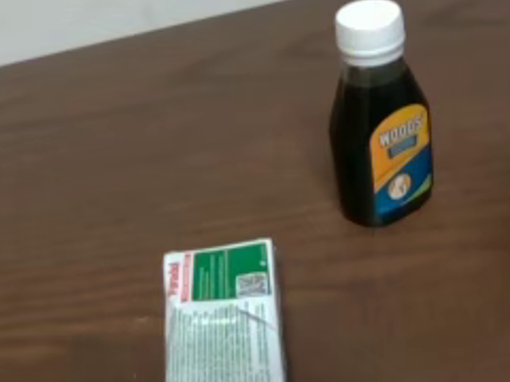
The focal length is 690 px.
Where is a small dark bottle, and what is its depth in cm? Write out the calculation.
Pixel: (379, 119)
Opposite edges: (332, 117), (427, 107)
Size in pixels = √((427 - 332)² + (117 - 107)²) = 96 px
True size ≈ 4.5 cm
Distance from the camera = focal length × true size / size in pixels = 690 × 4.5 / 96 = 32.3 cm
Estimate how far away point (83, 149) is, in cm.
48.1
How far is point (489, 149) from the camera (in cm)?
38.2
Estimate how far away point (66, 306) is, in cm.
35.2
